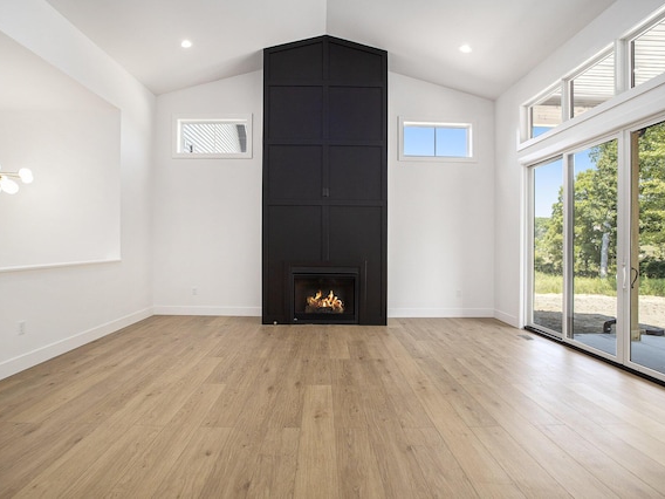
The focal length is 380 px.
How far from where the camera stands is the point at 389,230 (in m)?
5.65

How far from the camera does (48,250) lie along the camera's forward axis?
476 cm

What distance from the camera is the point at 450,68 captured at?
5118mm

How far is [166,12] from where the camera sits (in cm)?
393

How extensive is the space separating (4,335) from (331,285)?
3.47 metres

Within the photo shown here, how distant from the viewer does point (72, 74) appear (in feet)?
12.4

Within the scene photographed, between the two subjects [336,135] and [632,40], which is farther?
[336,135]

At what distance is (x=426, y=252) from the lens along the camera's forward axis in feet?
18.6

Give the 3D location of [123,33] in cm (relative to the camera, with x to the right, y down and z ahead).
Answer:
(-229, -237, 412)

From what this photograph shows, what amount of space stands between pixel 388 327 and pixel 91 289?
3579 mm

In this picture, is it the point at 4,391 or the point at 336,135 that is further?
the point at 336,135

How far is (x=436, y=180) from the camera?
5676mm

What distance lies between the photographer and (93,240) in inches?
188

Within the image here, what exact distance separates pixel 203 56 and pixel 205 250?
264 centimetres

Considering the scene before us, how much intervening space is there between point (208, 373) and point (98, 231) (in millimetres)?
2854

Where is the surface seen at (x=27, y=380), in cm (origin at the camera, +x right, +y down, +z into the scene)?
(-242, 104, 297)

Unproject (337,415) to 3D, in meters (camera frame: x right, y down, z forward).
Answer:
(0.03, 1.03, 2.34)

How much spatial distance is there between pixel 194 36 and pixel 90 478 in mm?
4539

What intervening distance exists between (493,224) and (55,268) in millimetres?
5574

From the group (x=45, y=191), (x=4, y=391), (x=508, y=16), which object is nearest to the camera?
(x=4, y=391)

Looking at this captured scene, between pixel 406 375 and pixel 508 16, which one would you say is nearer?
pixel 406 375

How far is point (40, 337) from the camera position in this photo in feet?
11.3

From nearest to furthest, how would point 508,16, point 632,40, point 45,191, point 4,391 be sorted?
point 4,391
point 632,40
point 508,16
point 45,191
